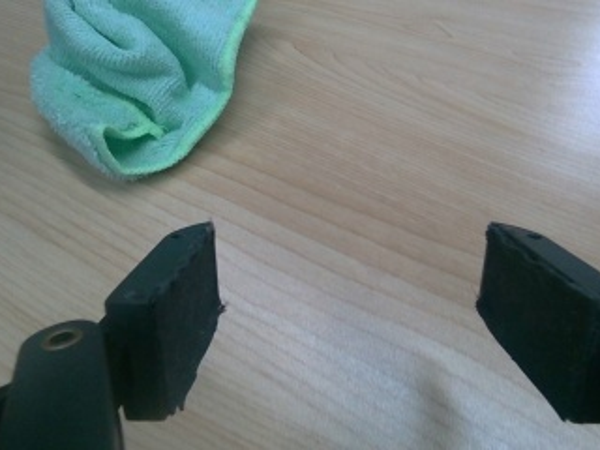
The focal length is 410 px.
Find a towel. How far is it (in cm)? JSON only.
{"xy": [134, 64], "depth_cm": 18.7}
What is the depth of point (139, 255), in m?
0.165
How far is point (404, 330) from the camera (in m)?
0.140
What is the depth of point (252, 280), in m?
0.156
